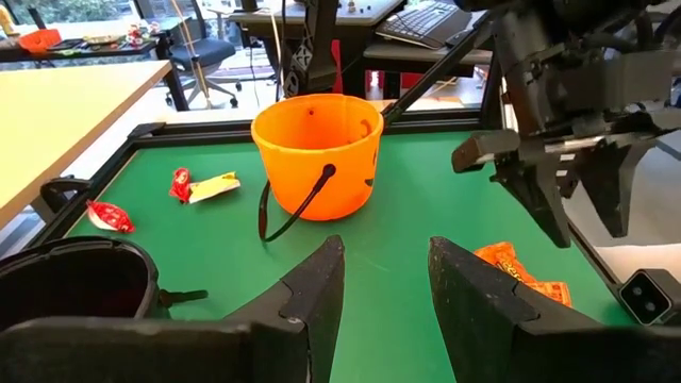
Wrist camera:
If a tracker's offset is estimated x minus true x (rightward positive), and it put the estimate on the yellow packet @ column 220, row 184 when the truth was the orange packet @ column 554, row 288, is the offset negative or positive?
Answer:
negative
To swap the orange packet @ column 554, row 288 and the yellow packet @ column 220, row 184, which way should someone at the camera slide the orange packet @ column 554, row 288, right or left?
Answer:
left
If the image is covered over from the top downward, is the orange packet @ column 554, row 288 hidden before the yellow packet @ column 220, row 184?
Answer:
no
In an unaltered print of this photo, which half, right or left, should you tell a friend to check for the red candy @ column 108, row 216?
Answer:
left
